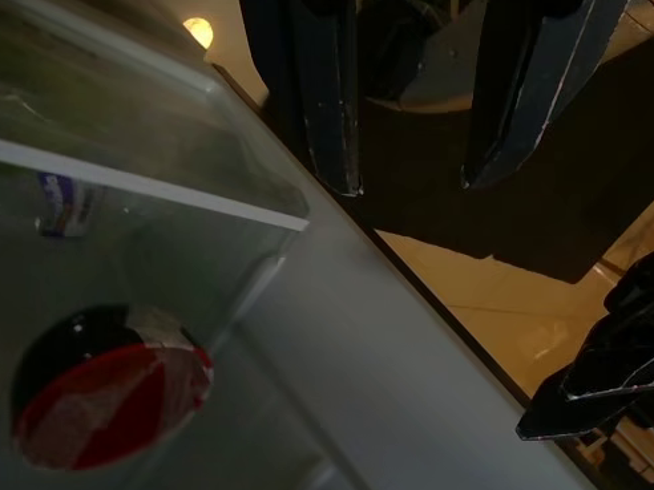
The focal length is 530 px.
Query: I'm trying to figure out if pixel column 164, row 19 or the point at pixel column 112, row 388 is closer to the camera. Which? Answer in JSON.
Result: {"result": "point at pixel column 112, row 388"}
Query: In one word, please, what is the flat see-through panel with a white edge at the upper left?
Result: Shelf
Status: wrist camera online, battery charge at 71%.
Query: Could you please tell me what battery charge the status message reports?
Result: The battery charge is reported as 71%.
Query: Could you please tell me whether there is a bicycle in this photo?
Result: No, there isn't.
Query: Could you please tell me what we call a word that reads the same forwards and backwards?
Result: A word that reads the same forwards and backwards is called a palindrome.
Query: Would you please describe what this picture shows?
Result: It shows a dim, tilted view of what looks like the inside of a fridge, with a rounded red, black and whitish item at the lower left, black gripper fingers at the top and right, and a warmly lit tiled floor beyond.
